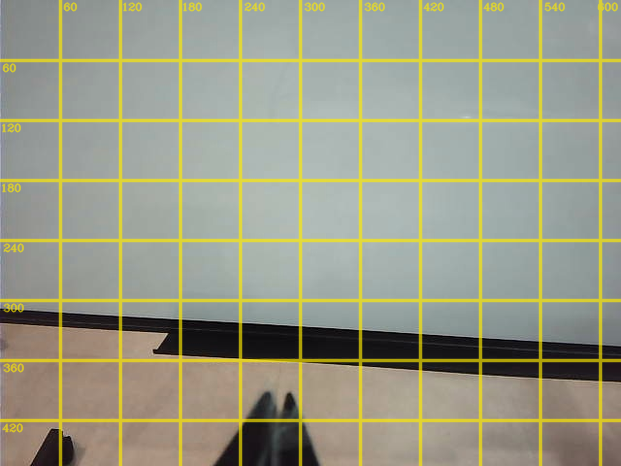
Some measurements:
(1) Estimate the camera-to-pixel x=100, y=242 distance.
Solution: 61.1 cm.
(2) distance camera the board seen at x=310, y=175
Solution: 54.1 cm.
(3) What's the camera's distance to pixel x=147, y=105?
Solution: 51.9 cm.
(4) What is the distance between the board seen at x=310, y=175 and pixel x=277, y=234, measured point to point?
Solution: 9.6 cm.
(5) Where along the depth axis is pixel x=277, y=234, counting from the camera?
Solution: 58.3 cm.
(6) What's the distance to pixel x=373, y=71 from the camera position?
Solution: 48.3 cm.
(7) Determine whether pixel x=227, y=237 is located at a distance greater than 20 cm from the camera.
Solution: Yes.
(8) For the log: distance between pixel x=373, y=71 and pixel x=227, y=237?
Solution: 27.9 cm.
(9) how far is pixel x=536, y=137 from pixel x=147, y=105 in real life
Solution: 45.0 cm.
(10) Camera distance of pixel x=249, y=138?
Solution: 52.6 cm.
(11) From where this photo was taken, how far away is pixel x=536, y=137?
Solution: 50.6 cm.
